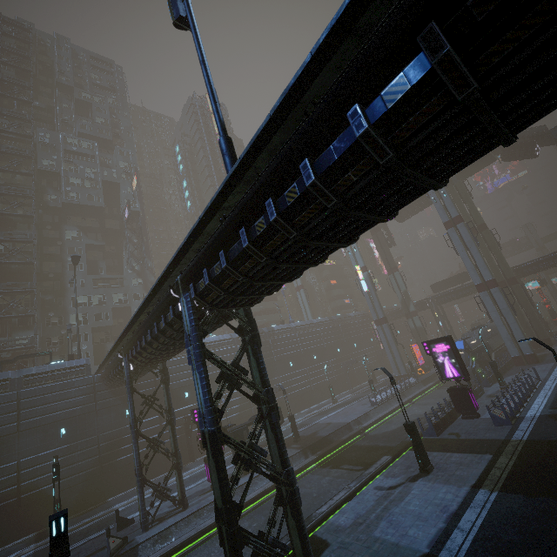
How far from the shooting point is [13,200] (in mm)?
44688

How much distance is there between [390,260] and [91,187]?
57.3 meters

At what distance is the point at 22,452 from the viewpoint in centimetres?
2519

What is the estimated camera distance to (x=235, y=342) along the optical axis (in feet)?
138

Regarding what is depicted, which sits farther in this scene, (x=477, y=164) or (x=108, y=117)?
(x=108, y=117)

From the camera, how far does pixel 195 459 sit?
1299 inches

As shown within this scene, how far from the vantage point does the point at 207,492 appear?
2145 cm

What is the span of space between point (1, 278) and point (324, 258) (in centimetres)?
5168

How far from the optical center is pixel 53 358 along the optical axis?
131 ft

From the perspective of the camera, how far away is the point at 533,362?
30844 mm

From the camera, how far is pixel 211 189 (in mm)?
67312

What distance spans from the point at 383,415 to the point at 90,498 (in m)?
30.0

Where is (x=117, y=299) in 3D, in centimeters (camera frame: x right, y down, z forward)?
(-2777, 367, 4791)

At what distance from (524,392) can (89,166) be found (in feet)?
224

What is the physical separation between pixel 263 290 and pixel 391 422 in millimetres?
26657

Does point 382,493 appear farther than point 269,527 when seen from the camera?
Yes

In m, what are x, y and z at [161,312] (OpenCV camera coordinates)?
(-5.75, 1.69, 13.67)

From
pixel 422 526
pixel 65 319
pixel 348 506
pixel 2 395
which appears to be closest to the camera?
pixel 422 526

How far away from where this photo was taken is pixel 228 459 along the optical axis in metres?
28.6

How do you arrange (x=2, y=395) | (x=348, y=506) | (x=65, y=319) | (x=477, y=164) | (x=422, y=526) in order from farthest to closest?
(x=477, y=164)
(x=65, y=319)
(x=2, y=395)
(x=348, y=506)
(x=422, y=526)

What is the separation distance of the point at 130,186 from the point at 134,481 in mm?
48751

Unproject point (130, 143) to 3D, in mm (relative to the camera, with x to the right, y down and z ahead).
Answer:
(-32973, -30250, 62250)

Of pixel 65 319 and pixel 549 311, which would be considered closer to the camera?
pixel 65 319
